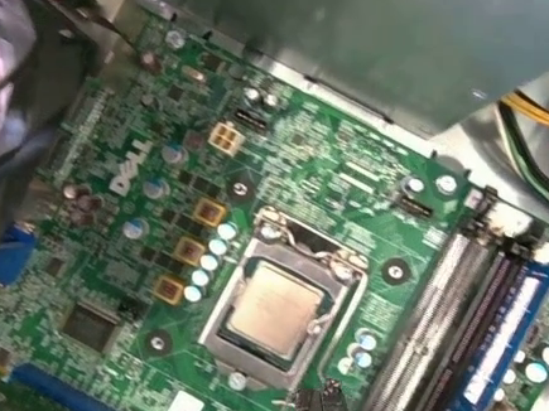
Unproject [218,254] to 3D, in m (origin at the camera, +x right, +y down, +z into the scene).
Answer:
(-0.023, 0.021, 0.211)

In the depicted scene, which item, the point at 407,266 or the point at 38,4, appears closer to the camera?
the point at 38,4

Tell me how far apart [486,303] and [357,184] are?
0.073 metres

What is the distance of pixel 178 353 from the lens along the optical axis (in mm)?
216

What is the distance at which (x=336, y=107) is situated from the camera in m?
0.221

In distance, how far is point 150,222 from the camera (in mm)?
218

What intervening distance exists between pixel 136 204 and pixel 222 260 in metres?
0.045

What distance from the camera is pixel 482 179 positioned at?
22.2 centimetres

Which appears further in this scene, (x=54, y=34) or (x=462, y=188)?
(x=462, y=188)

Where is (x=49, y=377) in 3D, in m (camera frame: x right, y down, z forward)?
(-0.096, 0.074, 0.215)

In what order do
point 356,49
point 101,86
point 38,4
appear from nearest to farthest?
point 38,4 < point 356,49 < point 101,86

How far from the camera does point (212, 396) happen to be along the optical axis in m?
0.215

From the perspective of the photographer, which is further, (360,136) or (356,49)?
(360,136)

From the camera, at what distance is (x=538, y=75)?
0.390ft

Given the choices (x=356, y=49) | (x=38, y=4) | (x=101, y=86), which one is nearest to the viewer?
(x=38, y=4)

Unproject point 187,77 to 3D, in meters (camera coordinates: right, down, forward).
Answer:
(-0.038, -0.056, 0.219)

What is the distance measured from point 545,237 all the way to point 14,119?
0.197m

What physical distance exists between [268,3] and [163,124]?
0.250 feet

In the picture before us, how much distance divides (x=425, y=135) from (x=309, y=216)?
6.1 centimetres

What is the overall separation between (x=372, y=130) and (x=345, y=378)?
0.108m

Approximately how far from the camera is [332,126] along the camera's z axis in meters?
0.216

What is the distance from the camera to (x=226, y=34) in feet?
0.745

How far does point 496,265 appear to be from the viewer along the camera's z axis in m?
0.206
